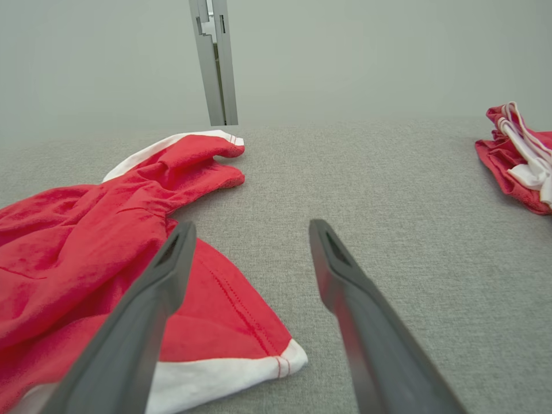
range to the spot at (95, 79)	678mm
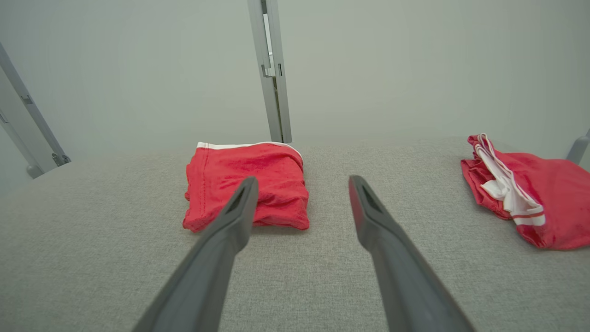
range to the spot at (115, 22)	684mm
